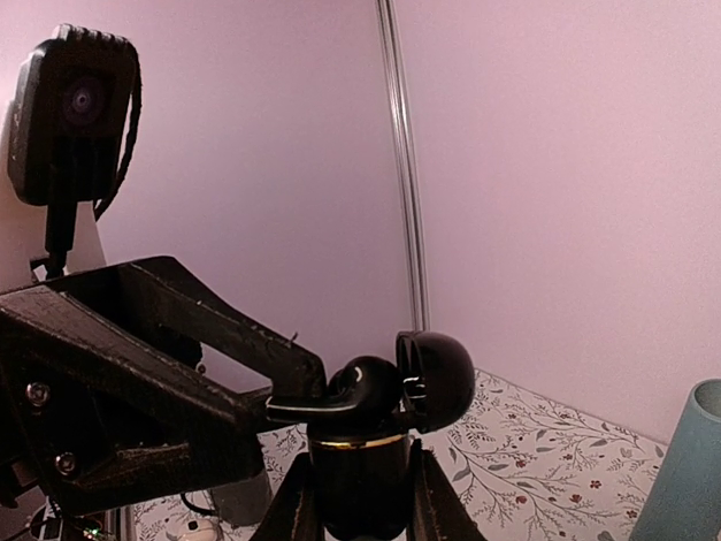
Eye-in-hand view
The real-world distance between the surface at (136, 343) and the surface at (446, 281) is approximately 0.812 m.
The surface at (491, 297) sits 0.737 m from the camera.
The estimated depth of the surface at (446, 281) from the camera is 0.850 m.
The scene depth at the surface at (47, 264) is 0.105 m.
The surface at (136, 343) appears at a camera distance of 0.074 m.
Along the camera's viewing axis, the surface at (435, 67) is 0.726 m out.
The distance between the camera and the surface at (47, 70) comes out to 0.074 m.
